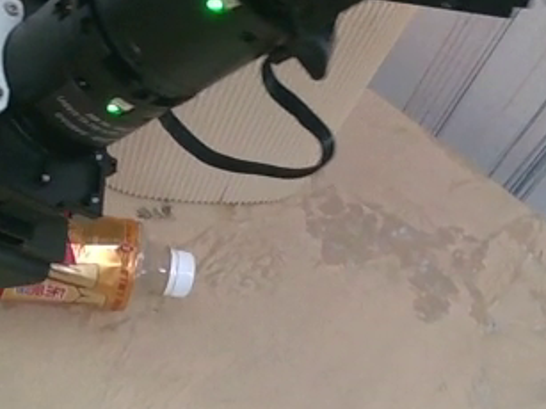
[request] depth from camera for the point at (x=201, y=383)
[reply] 43.4cm.
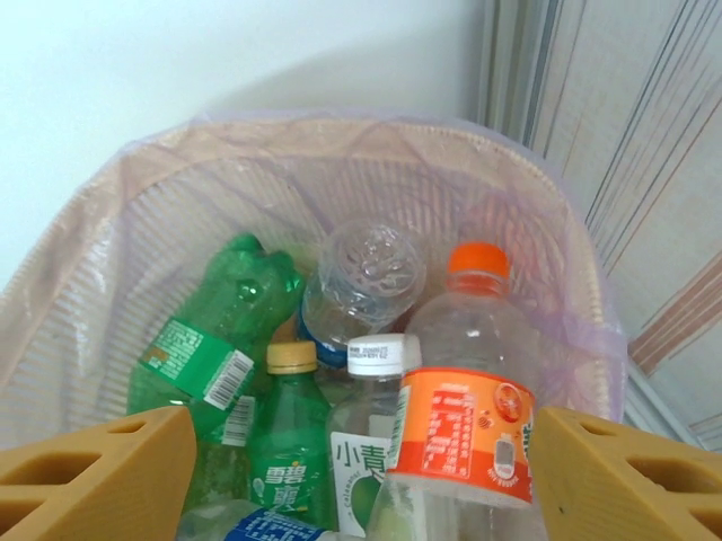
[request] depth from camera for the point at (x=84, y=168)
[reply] 40.2cm.
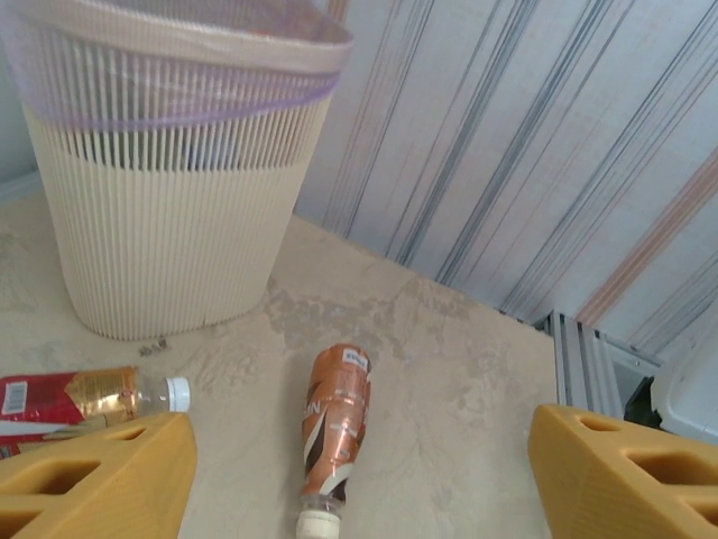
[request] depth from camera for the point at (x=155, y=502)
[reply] 7.8cm.
